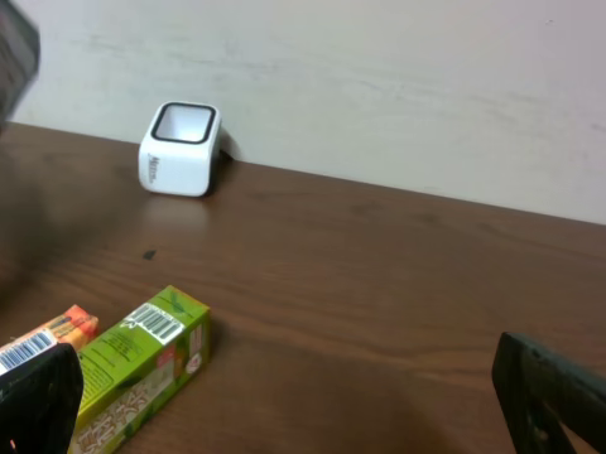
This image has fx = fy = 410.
Suppose you trimmed away the left half of the picture. Would most of the barcode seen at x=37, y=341 remain? Answer: No.
Pushing the barcode rightward: does that bring it nearer the image centre? Answer: Yes.
On which side should I place a label so it sits over the green box seen at x=144, y=358, left or right? Answer: Left.
